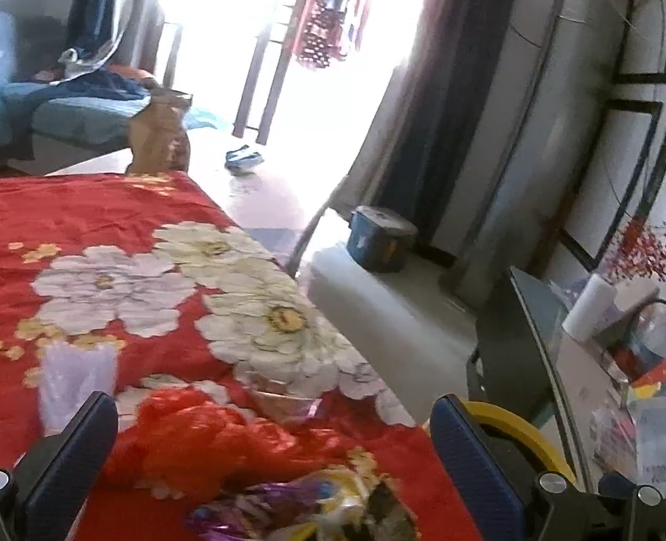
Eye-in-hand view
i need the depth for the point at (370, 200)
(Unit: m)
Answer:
roughly 2.12 m
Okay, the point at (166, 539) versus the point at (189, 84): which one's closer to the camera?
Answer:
the point at (166, 539)
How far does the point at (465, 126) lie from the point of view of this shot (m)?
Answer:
roughly 1.91 m
